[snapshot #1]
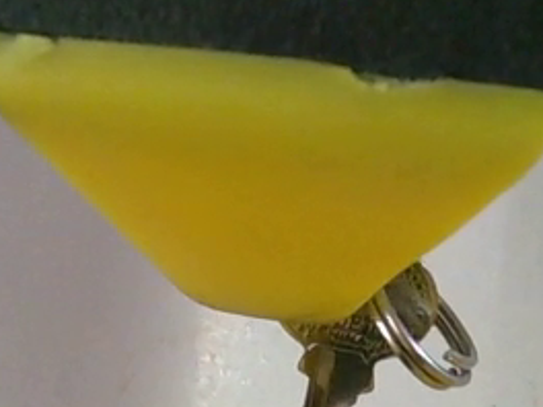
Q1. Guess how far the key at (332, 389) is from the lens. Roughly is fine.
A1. 0.08 m

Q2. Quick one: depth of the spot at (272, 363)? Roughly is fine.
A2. 0.20 m

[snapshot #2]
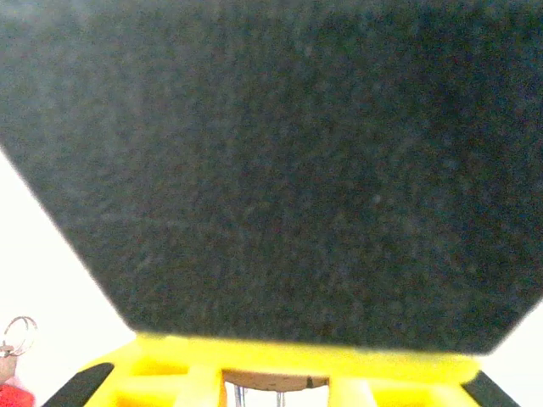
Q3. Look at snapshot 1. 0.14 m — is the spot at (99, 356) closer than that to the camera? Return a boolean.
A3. False

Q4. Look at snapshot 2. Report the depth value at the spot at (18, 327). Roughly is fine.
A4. 0.21 m

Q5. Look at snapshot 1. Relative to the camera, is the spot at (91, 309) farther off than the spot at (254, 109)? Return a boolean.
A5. True

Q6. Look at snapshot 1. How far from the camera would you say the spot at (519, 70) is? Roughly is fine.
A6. 0.04 m

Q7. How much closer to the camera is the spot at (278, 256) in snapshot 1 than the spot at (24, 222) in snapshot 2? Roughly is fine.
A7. 0.15 m

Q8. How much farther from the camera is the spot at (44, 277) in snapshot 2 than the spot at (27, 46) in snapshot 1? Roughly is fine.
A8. 0.16 m

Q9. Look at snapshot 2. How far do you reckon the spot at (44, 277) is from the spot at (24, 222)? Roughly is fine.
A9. 0.04 m

